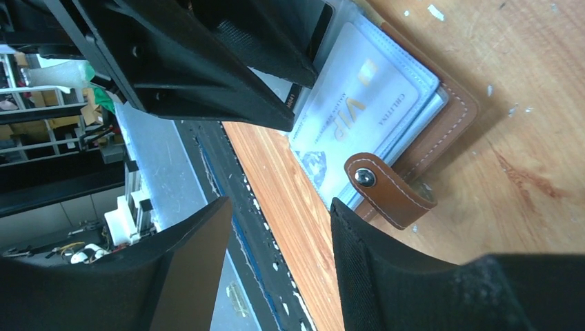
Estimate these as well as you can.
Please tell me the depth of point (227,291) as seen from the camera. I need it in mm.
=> 414 mm
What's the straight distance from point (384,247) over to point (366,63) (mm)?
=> 89 mm
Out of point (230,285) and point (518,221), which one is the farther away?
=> Point (230,285)
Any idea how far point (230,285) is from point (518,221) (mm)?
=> 357 mm
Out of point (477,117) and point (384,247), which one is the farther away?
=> Point (477,117)
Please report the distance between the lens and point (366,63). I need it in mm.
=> 137 mm
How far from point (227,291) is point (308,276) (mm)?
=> 215 mm
